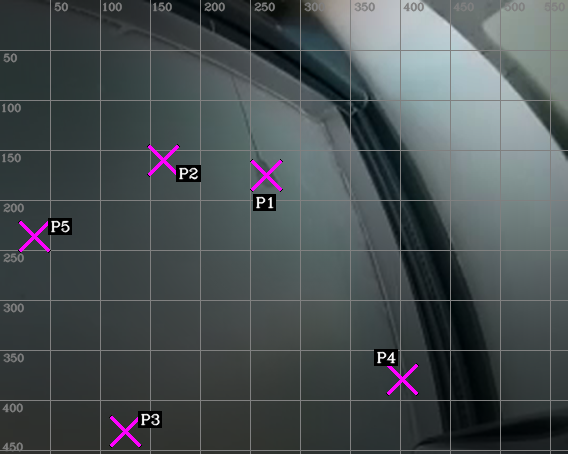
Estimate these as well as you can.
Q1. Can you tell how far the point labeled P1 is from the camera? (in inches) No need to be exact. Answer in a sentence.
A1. It's about 20in away.

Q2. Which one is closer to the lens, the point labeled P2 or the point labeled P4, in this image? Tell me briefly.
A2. The point labeled P2, it seems.

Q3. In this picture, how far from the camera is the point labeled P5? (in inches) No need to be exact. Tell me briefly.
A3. Maybe 8in.

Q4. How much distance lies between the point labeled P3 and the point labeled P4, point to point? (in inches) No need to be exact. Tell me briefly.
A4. approx 17in

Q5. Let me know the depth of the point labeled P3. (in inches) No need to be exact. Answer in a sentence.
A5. The point labeled P3 sits about 7in away.

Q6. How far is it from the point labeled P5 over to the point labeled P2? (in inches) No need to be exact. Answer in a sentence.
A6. The distance is about 7in.

